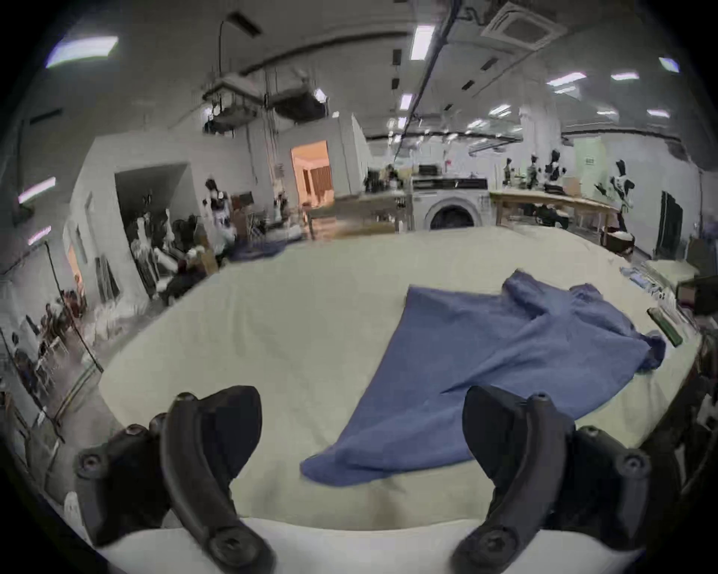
Of the point at [493, 216] and the point at [475, 148], the camera is farther from the point at [475, 148].
Between the point at [473, 375] and the point at [278, 233], the object deeper in the scene is the point at [278, 233].
A straight line from the point at [475, 148] to the point at [278, 233] would be 7.34 m long.
The range from the camera to the point at [188, 254] is 2.38 m.
The camera sees the point at [287, 466] at a depth of 0.18 m.
